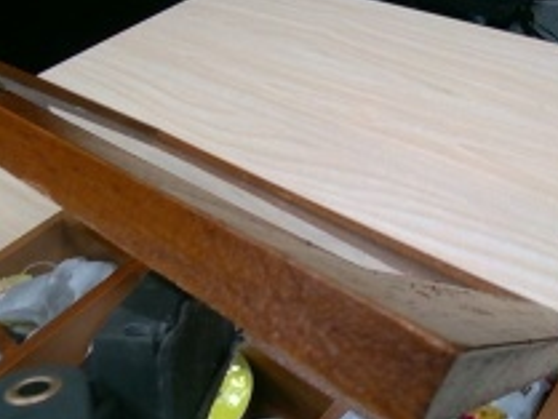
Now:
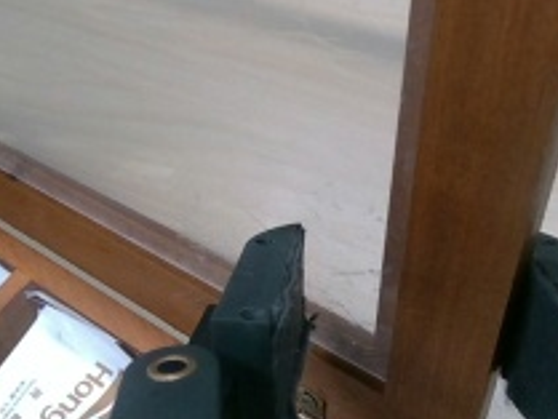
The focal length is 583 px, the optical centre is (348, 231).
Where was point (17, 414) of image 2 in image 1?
hidden
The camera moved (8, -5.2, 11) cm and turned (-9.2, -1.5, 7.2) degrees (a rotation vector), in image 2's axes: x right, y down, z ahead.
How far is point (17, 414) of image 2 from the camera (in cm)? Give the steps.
Match in image 1: hidden, so can't triangulate
Depth by eye ≈ 14.7 cm
